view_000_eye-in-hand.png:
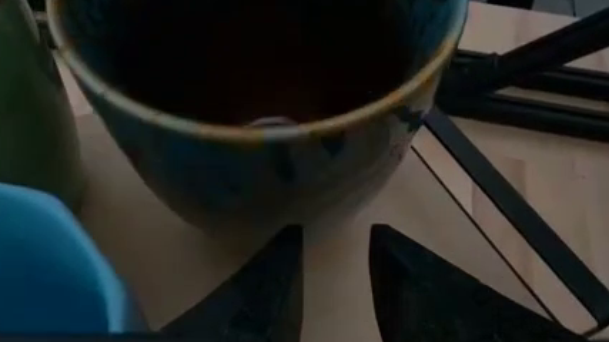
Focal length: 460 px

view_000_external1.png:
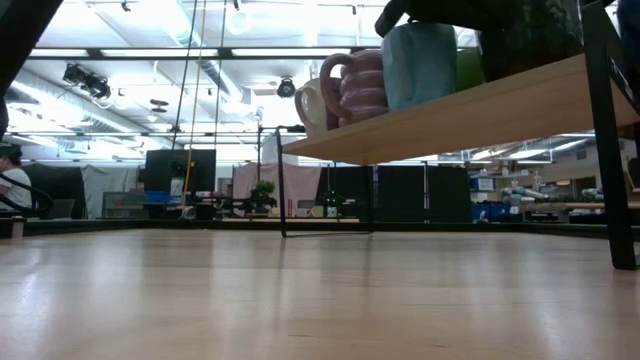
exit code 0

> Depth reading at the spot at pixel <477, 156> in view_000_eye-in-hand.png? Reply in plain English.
The spot at pixel <477, 156> in view_000_eye-in-hand.png is at a depth of 18.9 centimetres.
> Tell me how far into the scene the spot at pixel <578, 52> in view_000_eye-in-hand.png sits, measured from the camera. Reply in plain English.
Along the camera's viewing axis, the spot at pixel <578, 52> in view_000_eye-in-hand.png is 35.0 centimetres out.
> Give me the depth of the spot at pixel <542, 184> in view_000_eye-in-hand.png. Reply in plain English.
The range from the camera to the spot at pixel <542, 184> in view_000_eye-in-hand.png is 39.5 centimetres.
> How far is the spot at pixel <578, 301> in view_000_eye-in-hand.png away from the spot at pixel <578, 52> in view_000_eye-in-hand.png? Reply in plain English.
Taking depth into account, the spot at pixel <578, 301> in view_000_eye-in-hand.png and the spot at pixel <578, 52> in view_000_eye-in-hand.png are 25.5 centimetres apart.
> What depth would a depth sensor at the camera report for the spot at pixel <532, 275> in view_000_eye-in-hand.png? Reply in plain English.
Relative to the camera, the spot at pixel <532, 275> in view_000_eye-in-hand.png sits at a depth of 18.5 centimetres.
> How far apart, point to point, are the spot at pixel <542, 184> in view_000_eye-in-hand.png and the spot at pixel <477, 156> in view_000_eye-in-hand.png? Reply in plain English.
The direct distance between the spot at pixel <542, 184> in view_000_eye-in-hand.png and the spot at pixel <477, 156> in view_000_eye-in-hand.png works out to 24.7 centimetres.
